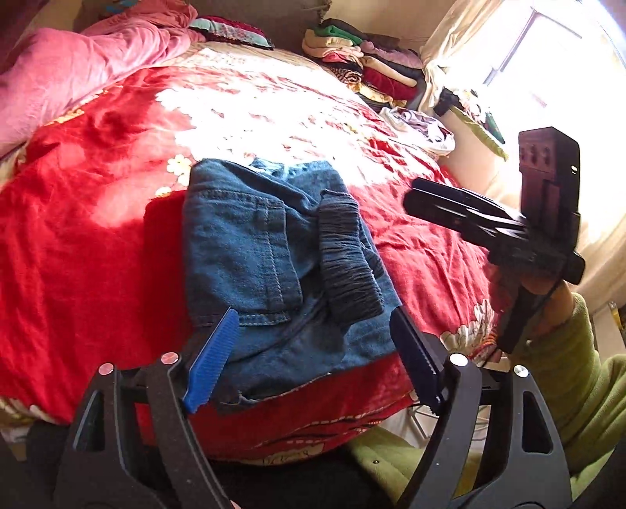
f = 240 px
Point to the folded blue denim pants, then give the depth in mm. (274, 266), 160 millimetres
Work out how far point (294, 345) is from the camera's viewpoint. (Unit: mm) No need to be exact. 137
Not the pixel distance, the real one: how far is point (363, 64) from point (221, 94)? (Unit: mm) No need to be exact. 1543
